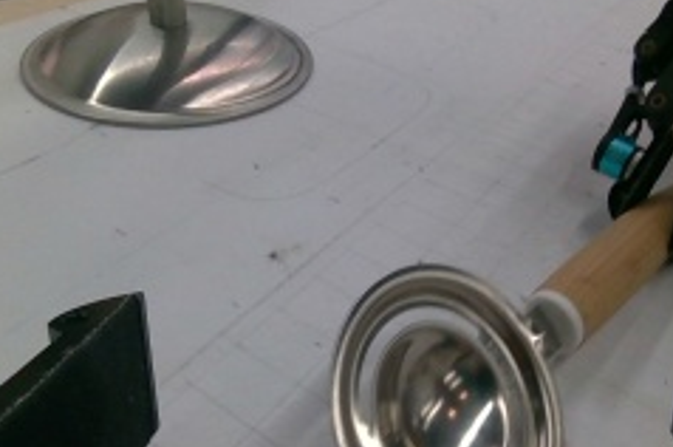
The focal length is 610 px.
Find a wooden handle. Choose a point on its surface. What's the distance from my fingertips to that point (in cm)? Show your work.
Where the fingertips would meet: pixel (409, 329), depth ~ 11.2 cm
Wooden handle: pixel (617, 261), depth ~ 20.0 cm
Ahead = object depth - fingertip depth = 20.0 - 11.2 = 8.8 cm
Right of the fingertips ~ 7.7 cm
Down from the fingertips ~ -1.7 cm
Distance = sqrt(ahead**2 + right**2 + down**2) = sqrt(8.8**2 + 7.7**2 + (-1.7)**2) = 11.8 cm
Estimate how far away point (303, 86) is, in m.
0.323
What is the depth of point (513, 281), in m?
0.220
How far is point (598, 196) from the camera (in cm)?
26.7
